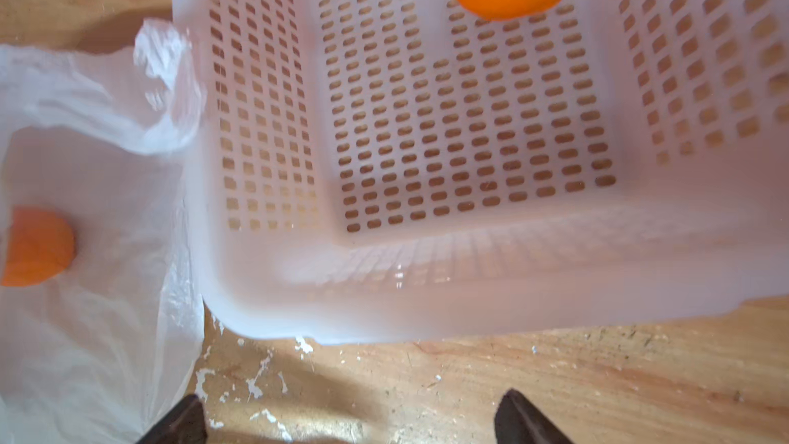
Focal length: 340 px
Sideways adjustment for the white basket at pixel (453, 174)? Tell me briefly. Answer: 66 mm right, more or less.
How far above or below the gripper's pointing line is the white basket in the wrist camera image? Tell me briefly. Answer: Estimate: 9 mm up.
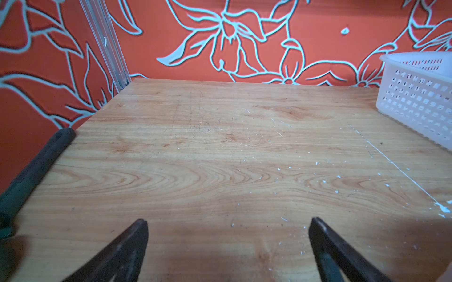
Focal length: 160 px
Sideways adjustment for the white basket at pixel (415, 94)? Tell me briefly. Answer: 349 mm right, more or less.
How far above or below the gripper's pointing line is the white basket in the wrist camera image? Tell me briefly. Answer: Estimate: 20 mm up.
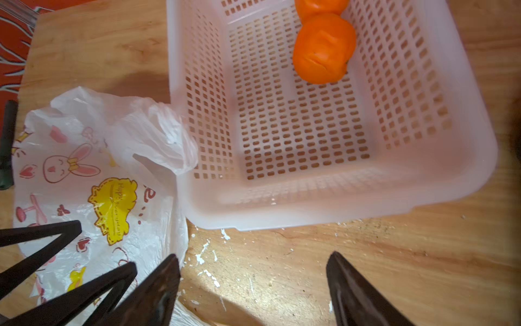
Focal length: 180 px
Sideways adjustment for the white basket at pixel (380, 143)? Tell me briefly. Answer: 158 mm right, more or less.
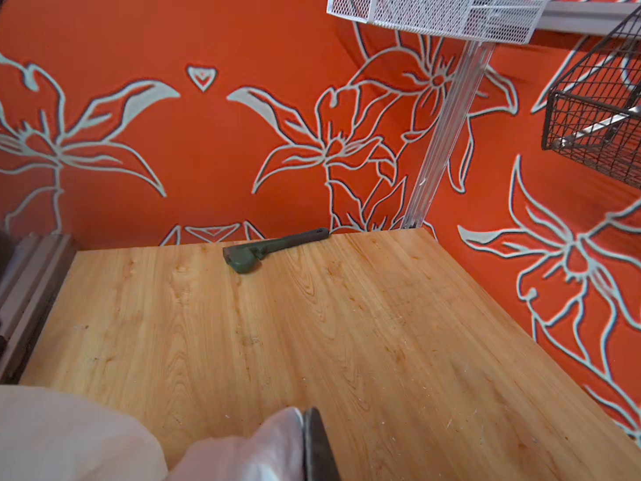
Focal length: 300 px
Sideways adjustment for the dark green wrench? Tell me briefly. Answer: 111 mm left, more or less.
